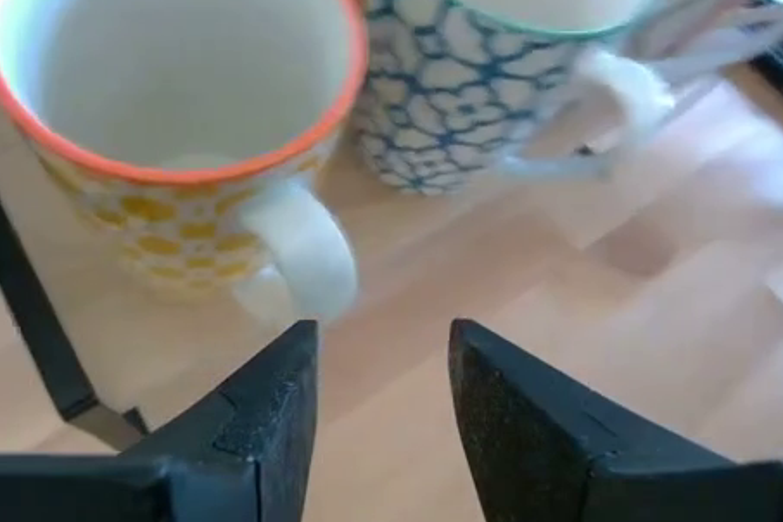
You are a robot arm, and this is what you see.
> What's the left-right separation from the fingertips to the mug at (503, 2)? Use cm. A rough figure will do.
Right 4 cm.
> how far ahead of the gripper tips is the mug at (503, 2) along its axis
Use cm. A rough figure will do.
~7 cm.
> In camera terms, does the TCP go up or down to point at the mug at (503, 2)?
Up.
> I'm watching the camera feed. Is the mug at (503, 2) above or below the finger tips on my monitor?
Above.
